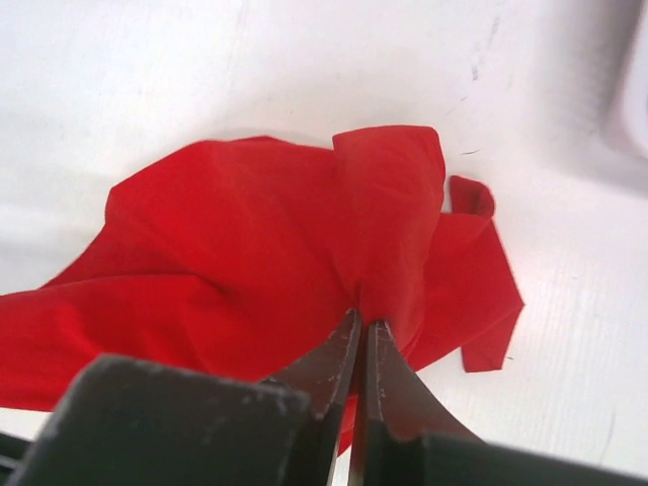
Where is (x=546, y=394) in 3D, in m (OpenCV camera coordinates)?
(0.192, 0.126, 0.339)

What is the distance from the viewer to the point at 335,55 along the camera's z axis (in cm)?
33.7

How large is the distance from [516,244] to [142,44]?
1.216ft

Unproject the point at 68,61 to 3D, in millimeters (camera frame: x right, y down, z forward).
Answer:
(-229, -167, 349)

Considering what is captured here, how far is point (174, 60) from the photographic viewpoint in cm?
34.5

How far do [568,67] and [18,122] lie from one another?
18.99 inches

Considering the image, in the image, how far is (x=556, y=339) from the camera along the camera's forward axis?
0.337m

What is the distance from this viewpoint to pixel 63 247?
354 mm

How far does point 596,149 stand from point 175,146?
36.2cm

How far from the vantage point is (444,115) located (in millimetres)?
335

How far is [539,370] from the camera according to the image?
339 mm

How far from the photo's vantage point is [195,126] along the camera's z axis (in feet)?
1.130

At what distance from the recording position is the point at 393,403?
0.257 ft

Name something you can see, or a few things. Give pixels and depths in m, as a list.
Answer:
- red cloth (233, 243): 0.303 m

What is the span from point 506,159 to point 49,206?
1.333ft
